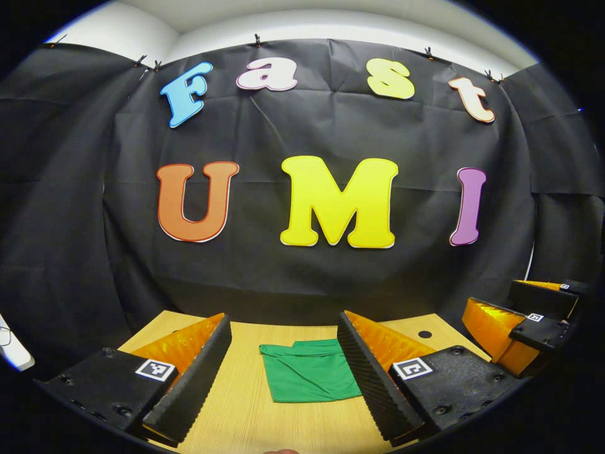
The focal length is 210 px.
> Find the depth of the green shirt seen at column 309, row 371. In inches, please. A rough figure will do. Reply in plain English.
Close to 17 inches.
> the surface at column 240, row 243 further than 10 inches from cam
Write 1 for yes and 0 for no.
1
> Checking: how far is the surface at column 426, row 263 from my camera right now? In inches, please. A rough figure will do. Reply in plain English.
The camera is 23 inches from the surface at column 426, row 263.
